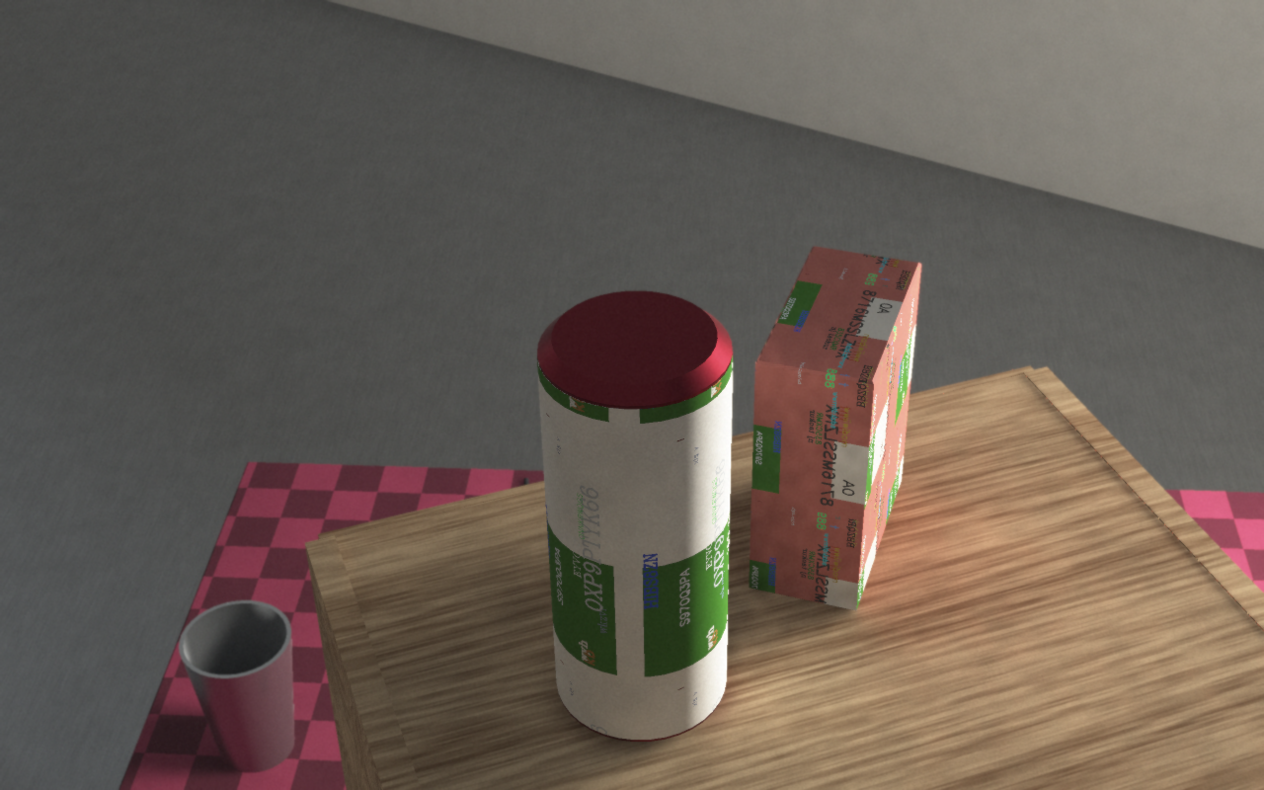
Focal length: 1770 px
- How much distance separates the camera from pixel (299, 84)? No need to be exact.
- Somewhere near 4.1 m.
- The cup at (245, 699) — depth? No need to be exact.
- Approximately 1.2 m.
- How far back from the lens is the box at (830, 425)? No need to be exact.
- Looks like 0.5 m.
- Is it the case that pixel (148, 695) is closer to the camera than the can at (638, 511)?
- no
- Estimate the camera's range to pixel (227, 759). No need to be exact.
- Roughly 1.2 m from the viewpoint.
- Please report the distance between the lens and pixel (1171, 416). No need to be exact.
- Looks like 3.0 m.
- Depth to pixel (246, 738), please. No need to be exact.
- Estimated at 1.2 m.
